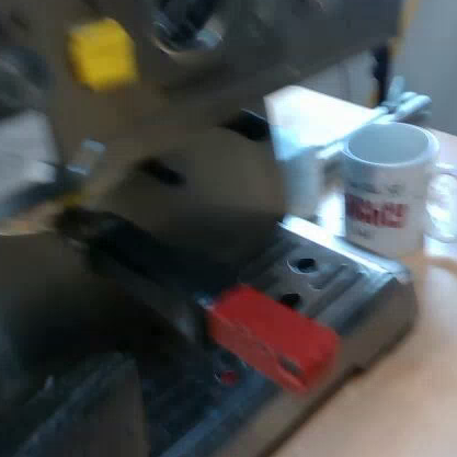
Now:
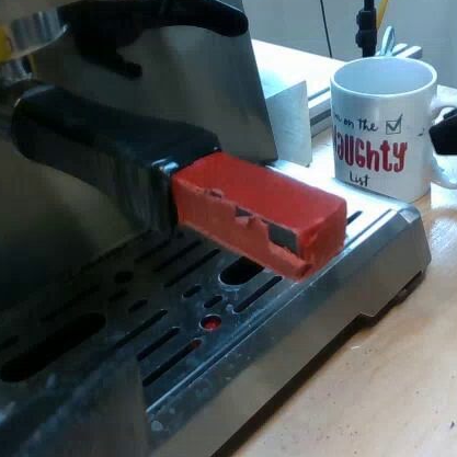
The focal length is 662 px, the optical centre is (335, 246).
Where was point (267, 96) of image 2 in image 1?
[286, 158]
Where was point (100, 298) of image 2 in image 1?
[137, 346]
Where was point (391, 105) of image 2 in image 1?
[394, 173]
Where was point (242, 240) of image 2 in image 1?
[259, 362]
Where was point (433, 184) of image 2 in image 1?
[428, 237]
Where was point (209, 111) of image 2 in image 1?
[233, 181]
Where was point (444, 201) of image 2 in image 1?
[437, 251]
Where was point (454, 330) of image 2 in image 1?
[436, 378]
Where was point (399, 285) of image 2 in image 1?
[391, 336]
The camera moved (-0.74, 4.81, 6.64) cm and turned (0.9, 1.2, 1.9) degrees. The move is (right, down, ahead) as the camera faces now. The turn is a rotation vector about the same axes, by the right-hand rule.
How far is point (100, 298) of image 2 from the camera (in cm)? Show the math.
Match in image 1: (137, 346)
Lens distortion: small
Without the rotation = (137, 346) rotated by (-0.9, -1.2, -1.9) degrees = (125, 364)
Shift in y = 364 − 298 = 66 px
Pixels from centre = 364 − 246 = 118 px
Depth = (focal length × move down − pixels from centre × move ahead) ÷ shift = (662 × 4.81 − 118 × 6.64) ÷ 66 = (3184.22 − 783.52) ÷ 66 = 2400.7 ÷ 66 = 36.4 cm
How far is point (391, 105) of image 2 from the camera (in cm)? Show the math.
Match in image 1: (394, 173)
Lens distortion: small
Without the rotation = (394, 173) rotated by (-0.9, -1.2, -1.9) degrees = (378, 182)
Shift in y = 182 − 105 = 77 px
Pixels from centre = 182 − 246 = -64 px
Depth = (focal length × move down − pixels from centre × move ahead) ÷ shift = (662 × 4.81 − (-64) × 6.64) ÷ 77 = (3184.22 − (-424.96)) ÷ 77 = 3609.18 ÷ 77 = 46.9 cm
